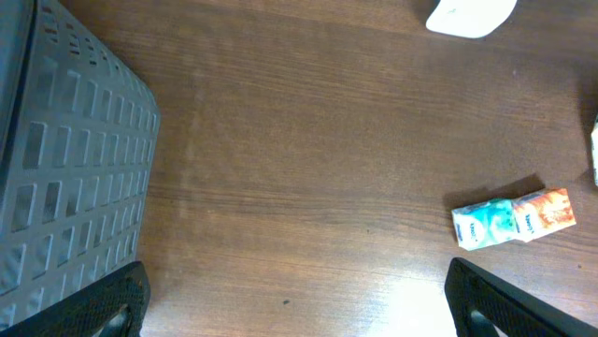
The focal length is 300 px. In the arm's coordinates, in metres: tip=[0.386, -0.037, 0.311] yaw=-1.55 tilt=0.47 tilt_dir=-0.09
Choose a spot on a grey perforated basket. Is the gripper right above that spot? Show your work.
Grey perforated basket: at (81, 113)
Spot straight below the gripper: (287, 196)
Error right in the image ≈ -0.150 m
Error up in the image ≈ 0.073 m
Image right, in the arm's axes = (cos(yaw), sin(yaw)) = (cos(-1.55), sin(-1.55)) = (0.021, -1.000)
Image up, in the arm's axes = (-sin(yaw), cos(yaw)) = (1.000, 0.021)
Move = error right × image right + error up × image up = -0.150 × (0.021, -1.000) + 0.073 × (1.000, 0.021) = (0.070, 0.152) m
Goal = tip + move = (0.386, -0.037) + (0.070, 0.152) = (0.456, 0.115) m
Distance to move = √(0.070² + 0.152²) = 0.167 m
Lined up (within 0.02 m)? 0.167 ≥ 0.02, so no
